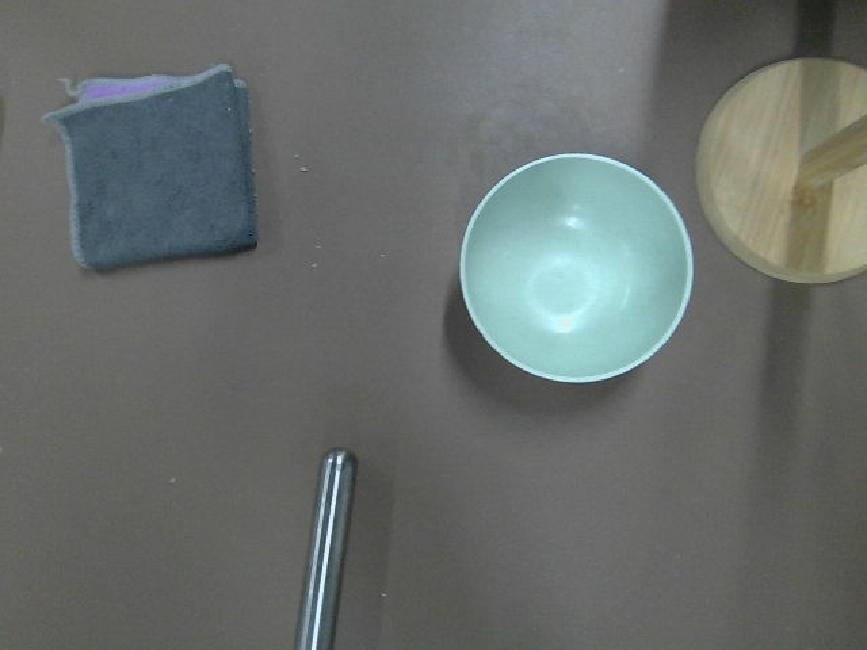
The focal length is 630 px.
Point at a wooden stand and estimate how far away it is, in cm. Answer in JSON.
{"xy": [780, 176], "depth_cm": 40.8}
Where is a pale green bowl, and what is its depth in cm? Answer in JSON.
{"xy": [576, 253], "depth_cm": 40.8}
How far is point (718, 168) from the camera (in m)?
0.41
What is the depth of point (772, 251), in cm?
40.5
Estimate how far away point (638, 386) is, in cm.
41.1
